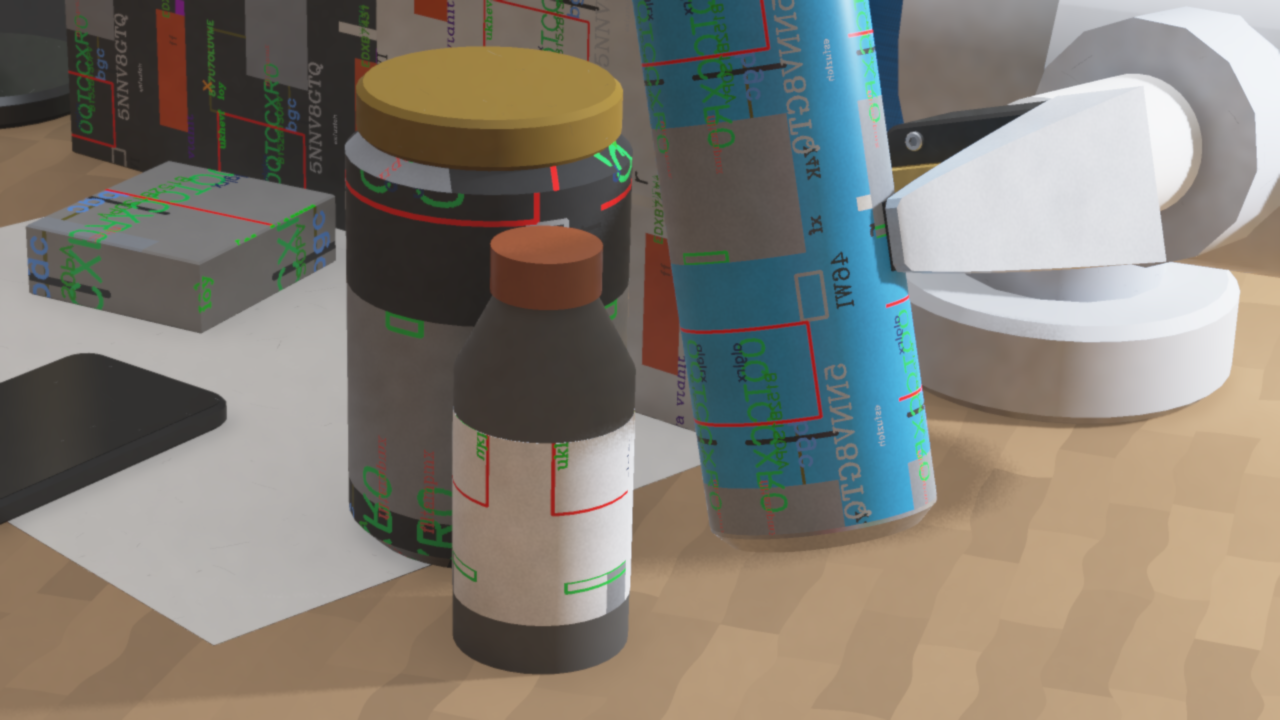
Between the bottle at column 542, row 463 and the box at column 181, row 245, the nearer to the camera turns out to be the bottle.
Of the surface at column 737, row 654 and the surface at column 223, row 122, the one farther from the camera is the surface at column 223, row 122.
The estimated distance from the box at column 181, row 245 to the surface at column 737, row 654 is 311 mm.
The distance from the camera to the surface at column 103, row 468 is 916 mm.
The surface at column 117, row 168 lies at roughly 1199 mm from the camera.
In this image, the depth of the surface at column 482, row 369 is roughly 786 mm.
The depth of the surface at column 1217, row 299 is 994 mm.
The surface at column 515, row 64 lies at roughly 864 mm from the camera.
